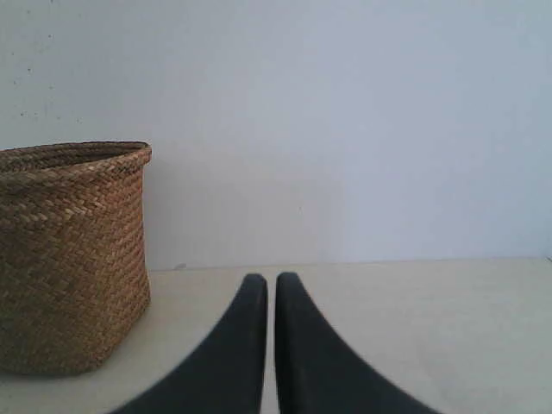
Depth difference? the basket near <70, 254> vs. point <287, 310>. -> 36.4 centimeters
